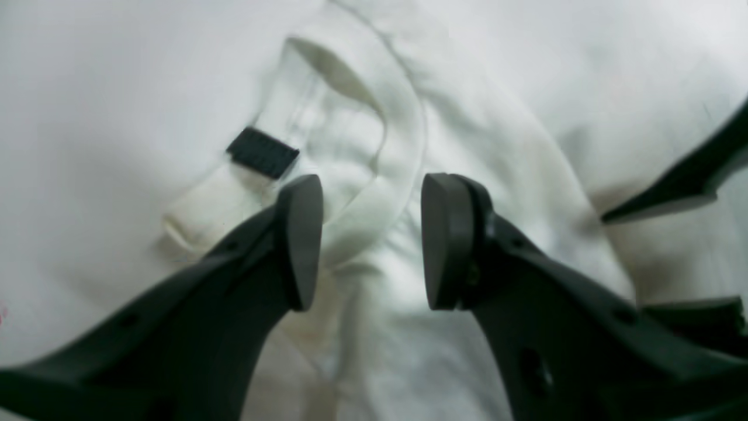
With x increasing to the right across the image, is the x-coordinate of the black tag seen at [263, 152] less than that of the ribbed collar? yes
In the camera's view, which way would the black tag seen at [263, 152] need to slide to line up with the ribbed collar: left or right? right
